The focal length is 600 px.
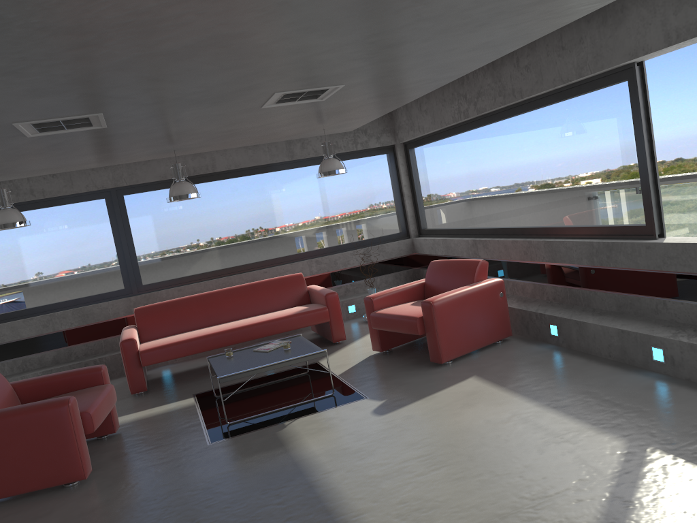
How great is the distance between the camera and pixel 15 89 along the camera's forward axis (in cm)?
318

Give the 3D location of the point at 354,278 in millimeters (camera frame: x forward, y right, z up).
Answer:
(9269, 99, -267)

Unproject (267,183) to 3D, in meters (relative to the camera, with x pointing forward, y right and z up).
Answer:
(8.93, -1.19, 1.15)

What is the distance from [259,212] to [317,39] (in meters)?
5.79

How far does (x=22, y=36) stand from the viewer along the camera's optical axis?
7.96 ft

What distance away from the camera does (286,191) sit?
355 inches

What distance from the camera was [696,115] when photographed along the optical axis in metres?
18.4

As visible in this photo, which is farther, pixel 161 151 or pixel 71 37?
pixel 161 151

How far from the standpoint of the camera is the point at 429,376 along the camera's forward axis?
567cm

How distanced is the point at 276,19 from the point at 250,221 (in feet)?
20.3

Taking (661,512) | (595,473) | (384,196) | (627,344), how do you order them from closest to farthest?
(661,512) < (595,473) < (627,344) < (384,196)

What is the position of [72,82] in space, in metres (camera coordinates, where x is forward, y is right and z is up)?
(3.23, -1.48, 0.96)

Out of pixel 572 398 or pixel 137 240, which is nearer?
pixel 572 398

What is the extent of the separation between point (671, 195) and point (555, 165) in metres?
2.46

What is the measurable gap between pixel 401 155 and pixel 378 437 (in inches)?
229

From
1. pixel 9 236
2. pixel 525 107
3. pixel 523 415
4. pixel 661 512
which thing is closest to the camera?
pixel 661 512

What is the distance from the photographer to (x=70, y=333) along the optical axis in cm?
801

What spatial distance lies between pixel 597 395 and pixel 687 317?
109 cm

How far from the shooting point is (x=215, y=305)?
777 centimetres

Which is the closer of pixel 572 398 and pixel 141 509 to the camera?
pixel 141 509

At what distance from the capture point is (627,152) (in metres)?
5.34

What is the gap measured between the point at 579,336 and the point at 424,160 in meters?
4.23

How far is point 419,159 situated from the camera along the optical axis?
30.1ft
